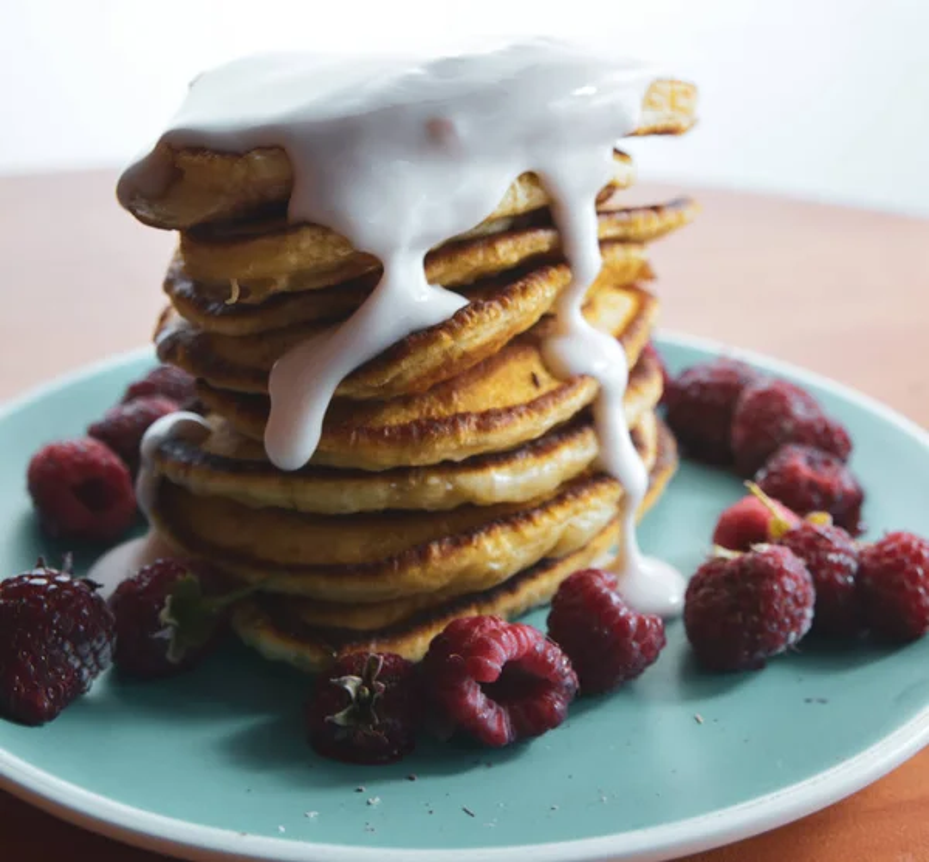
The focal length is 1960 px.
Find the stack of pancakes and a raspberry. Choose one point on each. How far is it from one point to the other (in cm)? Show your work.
Stack of pancakes: pixel (403, 421), depth ≈ 30.7 cm
Raspberry: pixel (497, 680), depth ≈ 30.3 cm
Offset in the image plane ≈ 4.3 cm
Depth offset = 30.7 − 30.3 = 0.4 cm
Distance = √(offset in the image plane² + depth offset²) = √(4.3² + 0.4²) = 4.3 cm
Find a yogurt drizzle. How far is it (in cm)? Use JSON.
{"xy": [425, 198], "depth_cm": 30.0}
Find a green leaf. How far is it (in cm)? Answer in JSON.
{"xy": [188, 618], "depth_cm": 31.3}
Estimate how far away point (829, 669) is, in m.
0.314
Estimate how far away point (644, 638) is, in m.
0.309
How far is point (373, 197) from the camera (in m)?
0.297
